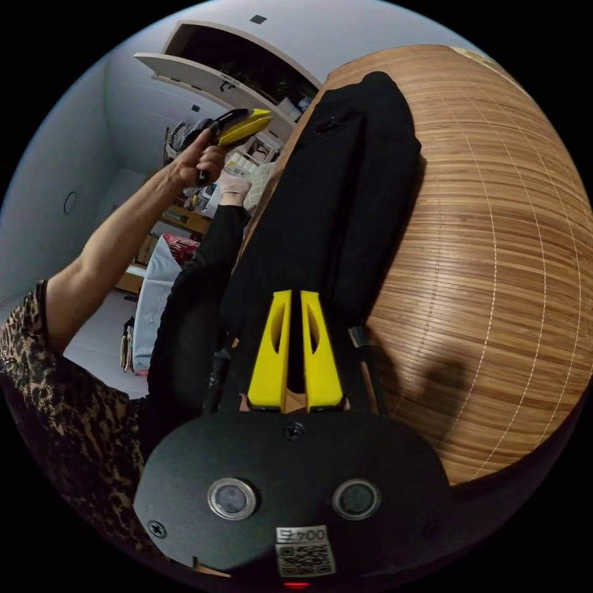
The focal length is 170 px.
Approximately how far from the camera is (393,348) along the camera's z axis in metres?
0.149

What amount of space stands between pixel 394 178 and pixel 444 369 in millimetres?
198

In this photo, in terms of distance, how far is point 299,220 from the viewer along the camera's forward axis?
7.94 inches

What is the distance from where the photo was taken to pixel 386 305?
6.40 inches

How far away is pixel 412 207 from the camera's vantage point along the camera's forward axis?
0.503ft

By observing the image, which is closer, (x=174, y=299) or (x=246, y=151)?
(x=174, y=299)

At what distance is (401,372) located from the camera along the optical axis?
0.139m

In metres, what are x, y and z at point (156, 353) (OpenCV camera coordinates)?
(-0.331, 0.119, 0.314)

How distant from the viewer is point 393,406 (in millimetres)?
133

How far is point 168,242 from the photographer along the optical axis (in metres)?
1.082

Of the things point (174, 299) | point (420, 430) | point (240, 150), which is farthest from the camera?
point (240, 150)

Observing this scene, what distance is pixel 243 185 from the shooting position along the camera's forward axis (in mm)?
611

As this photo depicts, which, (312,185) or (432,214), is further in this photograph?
(312,185)

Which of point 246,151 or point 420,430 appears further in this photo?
point 246,151

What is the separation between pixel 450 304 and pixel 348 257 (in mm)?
111

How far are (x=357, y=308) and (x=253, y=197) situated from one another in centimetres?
62.5

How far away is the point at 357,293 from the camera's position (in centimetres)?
16.4

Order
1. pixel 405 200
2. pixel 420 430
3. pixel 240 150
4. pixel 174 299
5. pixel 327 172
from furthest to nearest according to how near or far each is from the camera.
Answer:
pixel 240 150, pixel 174 299, pixel 327 172, pixel 405 200, pixel 420 430

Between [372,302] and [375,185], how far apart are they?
5.35 inches

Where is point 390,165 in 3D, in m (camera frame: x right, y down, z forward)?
(0.107, -0.160, 0.149)

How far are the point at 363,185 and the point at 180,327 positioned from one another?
43.3 centimetres

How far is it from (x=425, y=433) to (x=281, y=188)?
1.223ft

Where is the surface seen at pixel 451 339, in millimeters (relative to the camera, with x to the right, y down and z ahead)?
(133, 32, 114)
